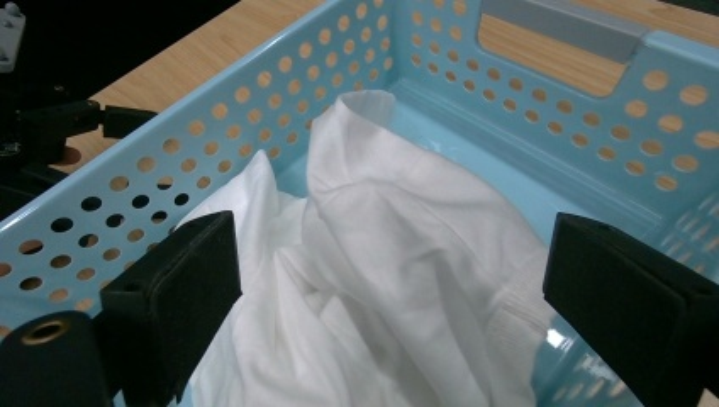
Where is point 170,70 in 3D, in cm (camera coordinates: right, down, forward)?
(-17.4, -12.3, 33.9)

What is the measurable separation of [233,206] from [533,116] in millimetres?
181

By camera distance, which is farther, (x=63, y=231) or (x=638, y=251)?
(x=63, y=231)

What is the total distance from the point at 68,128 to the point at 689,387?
310mm

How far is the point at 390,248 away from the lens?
0.426 feet

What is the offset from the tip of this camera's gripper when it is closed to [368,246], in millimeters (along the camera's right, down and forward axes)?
(-5, 9, 20)

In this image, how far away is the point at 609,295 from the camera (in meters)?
0.074

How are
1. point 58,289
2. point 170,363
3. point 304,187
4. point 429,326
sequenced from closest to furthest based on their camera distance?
point 170,363 < point 429,326 < point 58,289 < point 304,187

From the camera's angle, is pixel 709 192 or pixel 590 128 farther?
pixel 590 128

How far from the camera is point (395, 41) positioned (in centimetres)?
25.3

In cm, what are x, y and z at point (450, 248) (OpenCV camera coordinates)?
(3.1, 1.5, 12.3)

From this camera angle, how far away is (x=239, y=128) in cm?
20.6

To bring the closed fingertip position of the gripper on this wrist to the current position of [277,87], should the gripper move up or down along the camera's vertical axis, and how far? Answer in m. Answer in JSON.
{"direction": "up", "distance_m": 0.072}

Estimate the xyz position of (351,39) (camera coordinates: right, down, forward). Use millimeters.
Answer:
(-4, -101, 228)

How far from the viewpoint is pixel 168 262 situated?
2.67 inches

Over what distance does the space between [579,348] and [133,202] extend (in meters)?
0.226

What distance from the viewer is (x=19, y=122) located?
0.199 meters

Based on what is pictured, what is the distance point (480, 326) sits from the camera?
0.126 m

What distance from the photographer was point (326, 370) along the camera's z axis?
147 mm

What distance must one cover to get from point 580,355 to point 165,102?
1.130ft

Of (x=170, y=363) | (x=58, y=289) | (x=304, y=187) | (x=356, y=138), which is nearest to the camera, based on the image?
(x=170, y=363)

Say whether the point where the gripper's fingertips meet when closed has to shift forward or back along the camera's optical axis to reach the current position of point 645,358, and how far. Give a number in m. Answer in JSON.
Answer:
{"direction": "back", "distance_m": 0.047}

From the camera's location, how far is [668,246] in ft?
0.526

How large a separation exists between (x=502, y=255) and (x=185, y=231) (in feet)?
0.323

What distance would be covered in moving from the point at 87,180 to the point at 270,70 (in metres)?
0.103

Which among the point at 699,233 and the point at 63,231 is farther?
the point at 63,231

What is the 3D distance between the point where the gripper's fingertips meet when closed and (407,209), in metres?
0.024
